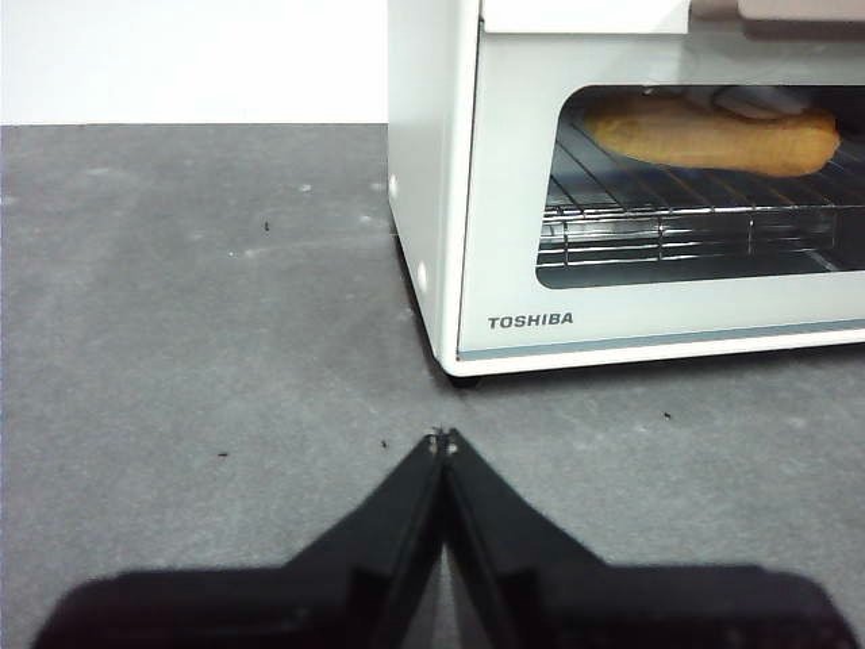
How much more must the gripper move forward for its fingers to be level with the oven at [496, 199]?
13.9cm

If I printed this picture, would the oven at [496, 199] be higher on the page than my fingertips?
yes

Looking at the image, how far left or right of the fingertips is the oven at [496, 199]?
right by 2.0cm

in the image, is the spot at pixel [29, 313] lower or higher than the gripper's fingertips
higher

